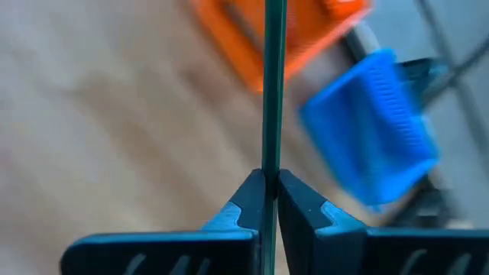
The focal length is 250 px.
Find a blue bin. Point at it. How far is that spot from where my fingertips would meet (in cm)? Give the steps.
Where the fingertips would meet: pixel (273, 180), depth ≈ 10.9 cm
Blue bin: pixel (374, 130), depth ≈ 32.9 cm
Ahead = object depth − fingertip depth = 32.9 − 10.9 = 22.0 cm
Right of the fingertips ≈ 15.7 cm
Down from the fingertips ≈ -2.9 cm
Total distance = √(ahead² + right² + down²) = √(22.0² + 15.7² + (-2.9)²) = 27.2 cm
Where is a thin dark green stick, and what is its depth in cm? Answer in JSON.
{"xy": [273, 84], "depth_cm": 8.8}
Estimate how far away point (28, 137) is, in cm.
21.7
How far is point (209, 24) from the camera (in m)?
0.258
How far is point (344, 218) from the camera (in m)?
0.064
